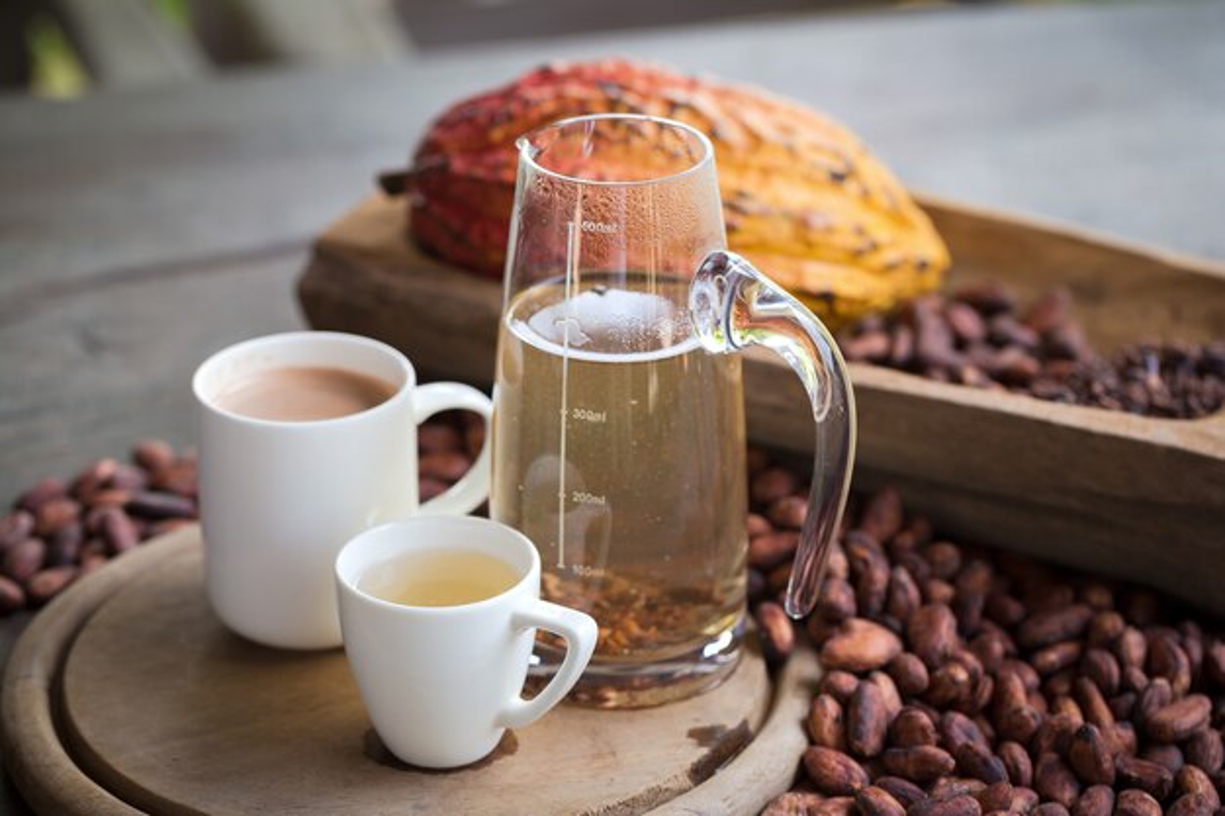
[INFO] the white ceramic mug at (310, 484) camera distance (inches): 32.3
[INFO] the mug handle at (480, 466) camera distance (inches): 34.7
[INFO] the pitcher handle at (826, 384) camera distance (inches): 31.0
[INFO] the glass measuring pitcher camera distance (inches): 31.4
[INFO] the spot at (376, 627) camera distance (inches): 30.2
